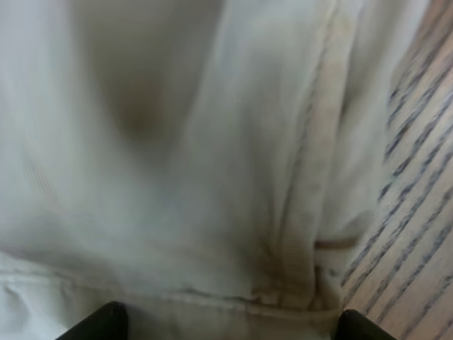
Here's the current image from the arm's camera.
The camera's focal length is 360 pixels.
Does pointing the jaws straight at the beige fabric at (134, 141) require an upward or a downward shift in the gripper camera image? Format: JSON
Answer:
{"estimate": "up"}
does the gripper need to shift right to line up with the beige fabric
Format: JSON
Answer:
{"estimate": false}
In the direction the fingers point, how far is the beige fabric ahead of the jaws in centimeters? Format: JSON
Answer:
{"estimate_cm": 1}
